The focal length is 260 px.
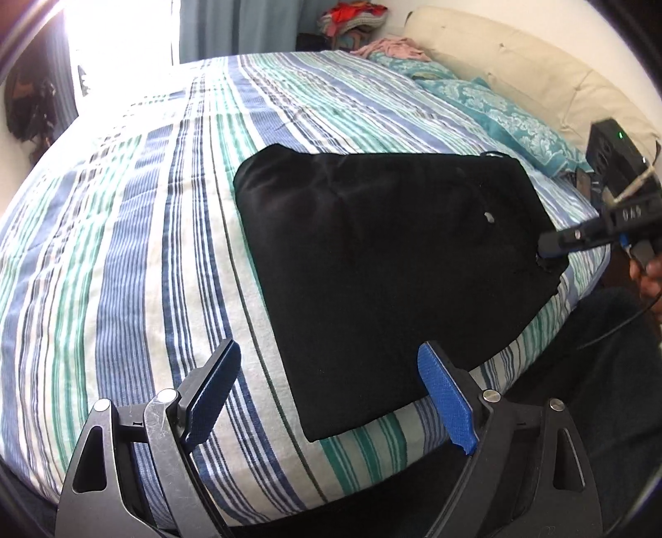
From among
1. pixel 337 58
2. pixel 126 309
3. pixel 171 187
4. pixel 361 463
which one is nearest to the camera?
pixel 361 463

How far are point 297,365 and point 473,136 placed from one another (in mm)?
694

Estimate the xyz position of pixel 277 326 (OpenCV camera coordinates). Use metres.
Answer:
(-0.029, 0.030, 0.144)

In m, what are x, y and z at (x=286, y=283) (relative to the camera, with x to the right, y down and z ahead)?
(-0.025, 0.005, 0.156)

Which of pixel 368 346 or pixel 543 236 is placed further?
pixel 543 236

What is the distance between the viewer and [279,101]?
1.545 feet

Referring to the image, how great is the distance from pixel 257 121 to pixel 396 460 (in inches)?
19.48

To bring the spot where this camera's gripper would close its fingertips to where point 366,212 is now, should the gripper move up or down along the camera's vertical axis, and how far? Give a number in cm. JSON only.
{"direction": "up", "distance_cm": 8.2}

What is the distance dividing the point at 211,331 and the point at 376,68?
130.8cm

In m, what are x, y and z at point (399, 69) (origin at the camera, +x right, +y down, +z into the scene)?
(0.345, -0.982, 0.897)

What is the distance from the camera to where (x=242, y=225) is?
0.214 meters

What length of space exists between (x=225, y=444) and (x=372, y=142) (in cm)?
43.1

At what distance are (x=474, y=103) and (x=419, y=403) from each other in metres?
0.916

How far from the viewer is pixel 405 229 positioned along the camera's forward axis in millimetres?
190

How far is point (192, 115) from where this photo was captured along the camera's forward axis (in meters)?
0.393

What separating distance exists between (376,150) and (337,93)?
0.379 m

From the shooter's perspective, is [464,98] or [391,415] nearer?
[391,415]

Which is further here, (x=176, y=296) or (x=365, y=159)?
(x=365, y=159)

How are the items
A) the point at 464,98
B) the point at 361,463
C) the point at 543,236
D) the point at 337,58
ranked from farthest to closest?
the point at 337,58
the point at 464,98
the point at 543,236
the point at 361,463

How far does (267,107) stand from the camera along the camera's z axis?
0.430m

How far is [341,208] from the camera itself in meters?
0.188

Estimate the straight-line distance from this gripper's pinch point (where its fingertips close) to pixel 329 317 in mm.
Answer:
19

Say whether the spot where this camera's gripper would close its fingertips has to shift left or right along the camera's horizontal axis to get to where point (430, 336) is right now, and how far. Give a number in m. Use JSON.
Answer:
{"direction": "right", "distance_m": 0.065}

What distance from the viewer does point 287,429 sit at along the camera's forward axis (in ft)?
0.398

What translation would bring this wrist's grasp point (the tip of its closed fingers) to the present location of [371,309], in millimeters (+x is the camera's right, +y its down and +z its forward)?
(27, -13, 23)

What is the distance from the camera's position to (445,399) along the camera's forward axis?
0.078 m

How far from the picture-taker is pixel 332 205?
0.618 feet
